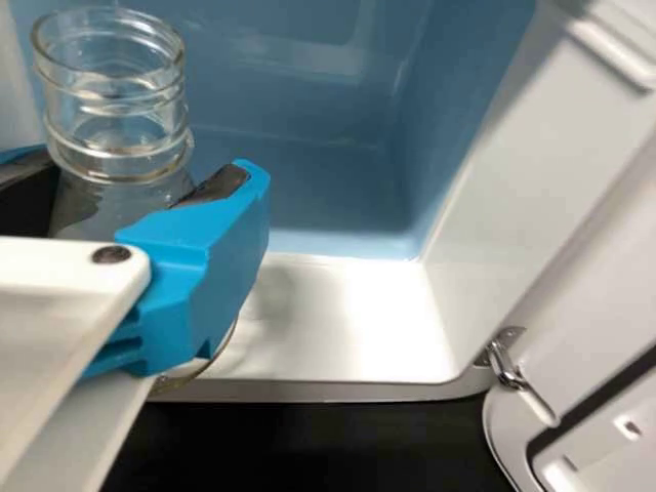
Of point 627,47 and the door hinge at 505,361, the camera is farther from the door hinge at 505,361.
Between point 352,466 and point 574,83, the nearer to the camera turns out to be point 574,83.
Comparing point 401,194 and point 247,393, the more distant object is point 401,194.
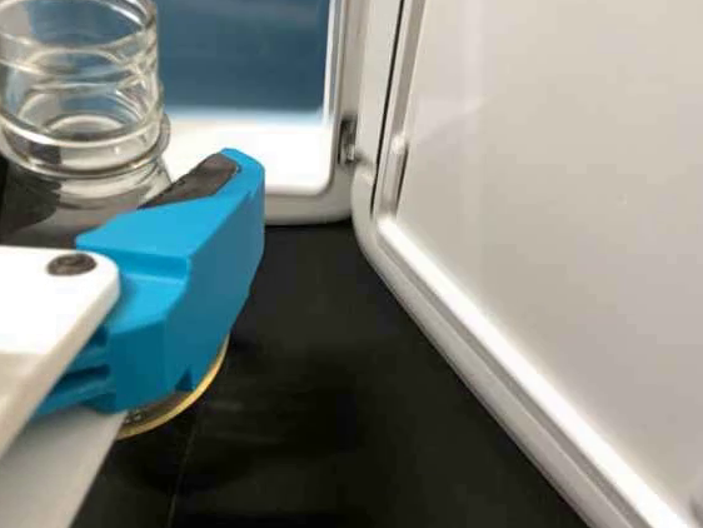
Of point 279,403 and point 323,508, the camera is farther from point 279,403.
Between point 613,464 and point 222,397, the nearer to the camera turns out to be point 613,464.
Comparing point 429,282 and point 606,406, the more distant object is point 429,282.
